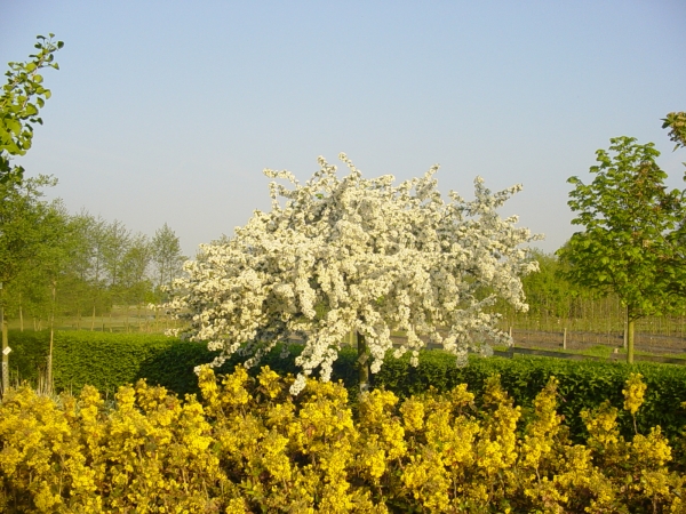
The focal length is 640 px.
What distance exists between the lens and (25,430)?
20.3ft

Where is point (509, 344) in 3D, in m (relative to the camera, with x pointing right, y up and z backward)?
(2.21, -1.16, -8.49)

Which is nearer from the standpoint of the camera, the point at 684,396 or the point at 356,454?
the point at 356,454

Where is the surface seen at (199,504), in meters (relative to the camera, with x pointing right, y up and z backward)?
(-1.23, -2.12, -5.46)

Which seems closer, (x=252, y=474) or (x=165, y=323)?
(x=252, y=474)

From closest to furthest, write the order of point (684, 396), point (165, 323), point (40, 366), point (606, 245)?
1. point (684, 396)
2. point (606, 245)
3. point (40, 366)
4. point (165, 323)

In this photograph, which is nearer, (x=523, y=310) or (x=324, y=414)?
(x=324, y=414)

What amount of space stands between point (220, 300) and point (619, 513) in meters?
5.25

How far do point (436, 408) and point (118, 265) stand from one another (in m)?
21.2

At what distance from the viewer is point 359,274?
839cm

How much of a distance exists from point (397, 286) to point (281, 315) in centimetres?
161

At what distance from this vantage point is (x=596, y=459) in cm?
661

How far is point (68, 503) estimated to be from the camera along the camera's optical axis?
19.3ft

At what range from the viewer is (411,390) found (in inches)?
385

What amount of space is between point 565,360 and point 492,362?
1.11 meters

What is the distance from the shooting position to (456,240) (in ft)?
30.8

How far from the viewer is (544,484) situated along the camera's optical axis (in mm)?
5652

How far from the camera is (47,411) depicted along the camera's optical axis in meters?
6.76

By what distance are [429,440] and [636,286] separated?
29.6 feet

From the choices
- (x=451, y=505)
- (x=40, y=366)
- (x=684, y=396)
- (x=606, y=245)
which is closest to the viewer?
(x=451, y=505)

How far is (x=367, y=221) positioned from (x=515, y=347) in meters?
14.4

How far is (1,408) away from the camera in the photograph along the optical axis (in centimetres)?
707

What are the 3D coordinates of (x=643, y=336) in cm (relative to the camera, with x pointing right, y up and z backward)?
(1335, -354, -2838)
